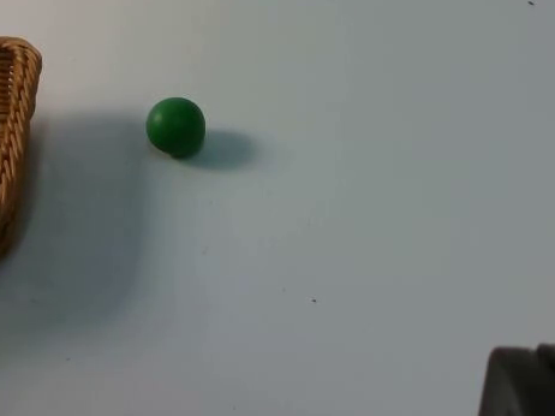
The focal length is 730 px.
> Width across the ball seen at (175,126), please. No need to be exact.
4 centimeters
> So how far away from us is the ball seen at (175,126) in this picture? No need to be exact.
53 centimeters
